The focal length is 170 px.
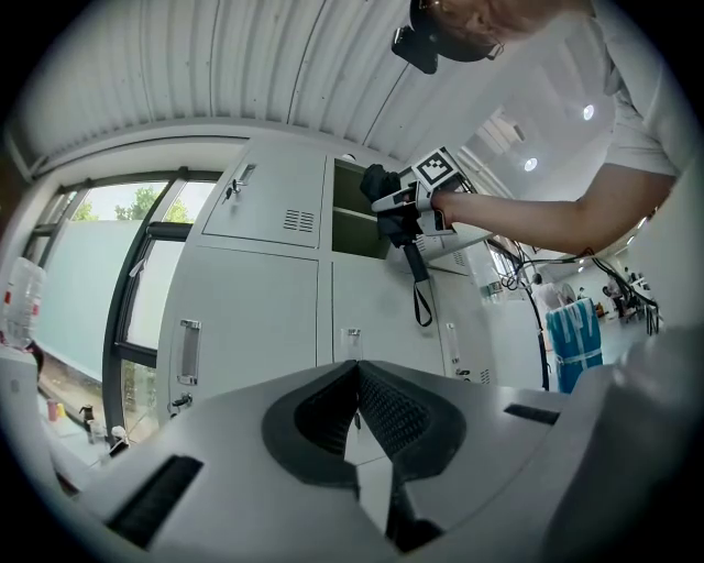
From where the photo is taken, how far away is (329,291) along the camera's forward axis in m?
0.338

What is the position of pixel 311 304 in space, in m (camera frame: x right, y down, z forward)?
(-0.081, 0.046, 0.314)

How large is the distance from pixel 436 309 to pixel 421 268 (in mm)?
152

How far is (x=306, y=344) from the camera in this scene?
28.2cm

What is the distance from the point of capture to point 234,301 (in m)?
0.259

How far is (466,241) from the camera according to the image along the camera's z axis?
0.375m

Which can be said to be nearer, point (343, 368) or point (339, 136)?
point (343, 368)

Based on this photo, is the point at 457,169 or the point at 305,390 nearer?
the point at 305,390

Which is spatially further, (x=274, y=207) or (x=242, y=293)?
(x=274, y=207)

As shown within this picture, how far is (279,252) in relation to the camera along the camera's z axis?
32.7 centimetres

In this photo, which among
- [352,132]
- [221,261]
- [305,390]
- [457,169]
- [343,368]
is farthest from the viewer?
[352,132]

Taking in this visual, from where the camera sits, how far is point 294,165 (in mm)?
443

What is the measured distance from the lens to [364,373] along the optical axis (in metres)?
0.095

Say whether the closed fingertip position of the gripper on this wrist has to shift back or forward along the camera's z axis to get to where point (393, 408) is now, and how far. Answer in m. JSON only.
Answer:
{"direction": "back", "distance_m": 0.039}

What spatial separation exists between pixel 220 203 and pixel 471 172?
573.0cm

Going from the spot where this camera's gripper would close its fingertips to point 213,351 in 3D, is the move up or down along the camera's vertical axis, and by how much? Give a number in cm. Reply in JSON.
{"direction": "down", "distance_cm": 6.5}

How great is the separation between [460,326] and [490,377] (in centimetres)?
23.9

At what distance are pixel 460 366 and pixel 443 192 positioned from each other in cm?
44.1

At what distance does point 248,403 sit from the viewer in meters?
0.055

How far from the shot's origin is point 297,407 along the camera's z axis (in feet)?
0.185

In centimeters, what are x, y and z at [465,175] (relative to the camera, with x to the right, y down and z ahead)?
(34.9, -32.7, 40.8)

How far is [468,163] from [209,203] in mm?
5521

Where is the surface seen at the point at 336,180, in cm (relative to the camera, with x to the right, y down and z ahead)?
(-7.0, -39.8, 60.4)

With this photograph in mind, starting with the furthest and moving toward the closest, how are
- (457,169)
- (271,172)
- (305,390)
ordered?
(271,172)
(457,169)
(305,390)

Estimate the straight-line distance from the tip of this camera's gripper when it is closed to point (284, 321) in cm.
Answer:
21.9

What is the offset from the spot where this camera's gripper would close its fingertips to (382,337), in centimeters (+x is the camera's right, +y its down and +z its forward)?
(5.3, 6.9, 23.2)

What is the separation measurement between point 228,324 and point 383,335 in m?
0.300
